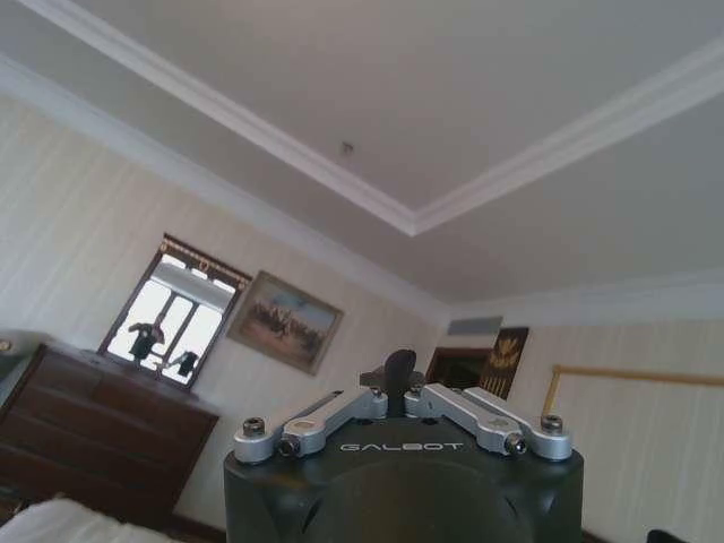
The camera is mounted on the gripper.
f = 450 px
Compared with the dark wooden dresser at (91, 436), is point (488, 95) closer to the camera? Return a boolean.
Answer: true
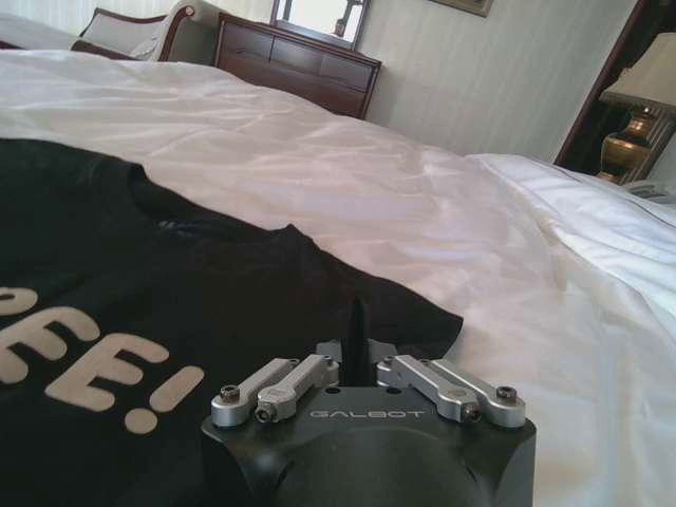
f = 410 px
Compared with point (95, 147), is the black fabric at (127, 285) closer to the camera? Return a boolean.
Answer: true
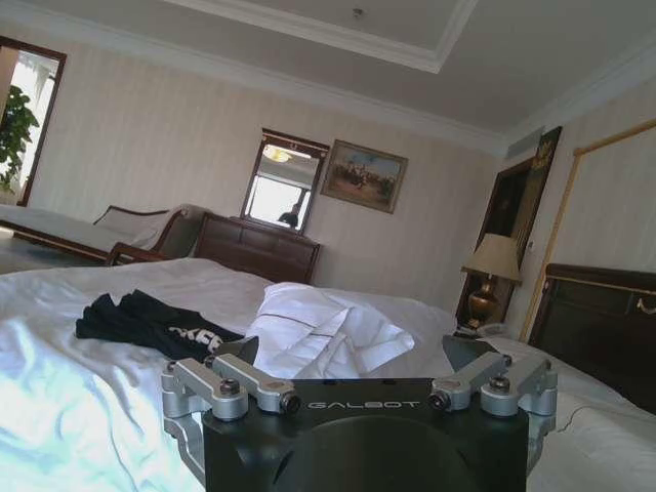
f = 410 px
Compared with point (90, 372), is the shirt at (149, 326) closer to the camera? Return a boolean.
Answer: false
